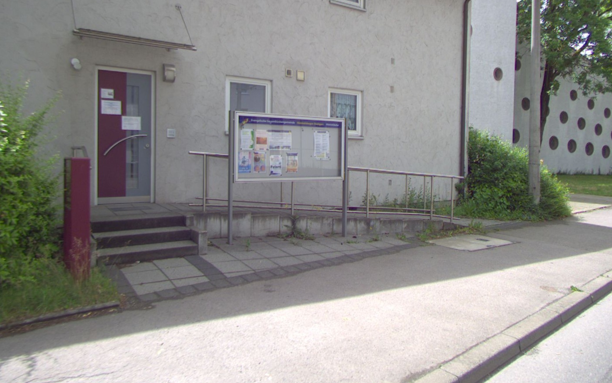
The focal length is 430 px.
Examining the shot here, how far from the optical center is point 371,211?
916 centimetres

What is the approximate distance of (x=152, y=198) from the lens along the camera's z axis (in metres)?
7.30

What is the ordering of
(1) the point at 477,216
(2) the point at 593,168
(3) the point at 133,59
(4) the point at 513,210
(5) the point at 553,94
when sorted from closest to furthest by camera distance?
(3) the point at 133,59 < (1) the point at 477,216 < (4) the point at 513,210 < (5) the point at 553,94 < (2) the point at 593,168

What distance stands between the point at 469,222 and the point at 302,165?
4.22 m

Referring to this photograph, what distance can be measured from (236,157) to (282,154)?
2.64ft

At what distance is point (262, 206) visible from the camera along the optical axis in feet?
22.9

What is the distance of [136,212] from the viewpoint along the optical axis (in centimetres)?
628

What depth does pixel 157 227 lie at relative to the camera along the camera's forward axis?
585 cm

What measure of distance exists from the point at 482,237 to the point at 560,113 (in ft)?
97.9

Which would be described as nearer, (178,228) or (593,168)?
(178,228)

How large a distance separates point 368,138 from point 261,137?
13.1 ft

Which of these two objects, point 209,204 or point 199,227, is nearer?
point 199,227

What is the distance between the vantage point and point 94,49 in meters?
6.51

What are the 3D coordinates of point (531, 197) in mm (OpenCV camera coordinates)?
(5550, 123, 11019)

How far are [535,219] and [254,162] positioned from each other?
7.39 metres

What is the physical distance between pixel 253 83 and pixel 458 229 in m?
4.74

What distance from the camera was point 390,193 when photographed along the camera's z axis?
33.9 feet

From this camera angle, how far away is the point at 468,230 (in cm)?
860

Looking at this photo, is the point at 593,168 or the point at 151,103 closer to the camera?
the point at 151,103

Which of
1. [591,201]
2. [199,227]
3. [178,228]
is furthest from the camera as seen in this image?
[591,201]

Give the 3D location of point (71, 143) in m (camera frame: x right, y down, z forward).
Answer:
(-3.58, -0.70, 6.45)

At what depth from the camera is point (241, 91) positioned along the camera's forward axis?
8.05m

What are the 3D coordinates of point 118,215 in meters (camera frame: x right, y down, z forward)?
(-2.61, 0.32, 5.97)
